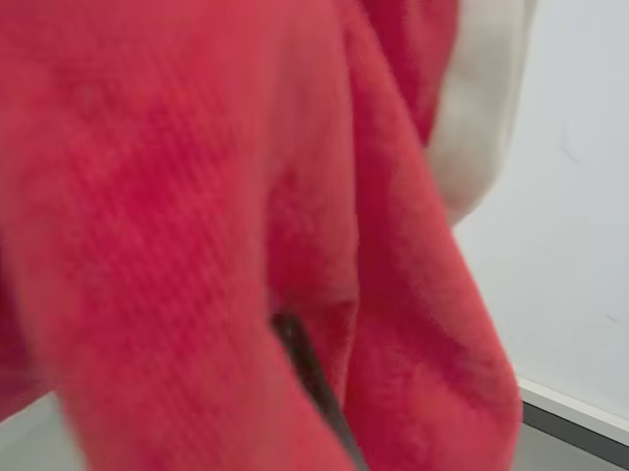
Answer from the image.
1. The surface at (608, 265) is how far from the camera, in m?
About 0.545 m.
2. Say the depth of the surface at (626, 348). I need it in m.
Approximately 0.571 m.
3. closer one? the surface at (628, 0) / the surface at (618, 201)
The nearer one is the surface at (628, 0).
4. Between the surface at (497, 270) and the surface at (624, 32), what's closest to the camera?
It looks like the surface at (624, 32) is nearer.
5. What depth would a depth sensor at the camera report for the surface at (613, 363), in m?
Maybe 0.590 m.
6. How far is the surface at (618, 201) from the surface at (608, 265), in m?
Best guess: 0.073 m.
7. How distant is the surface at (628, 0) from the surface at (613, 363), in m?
About 0.373 m, straight-line.
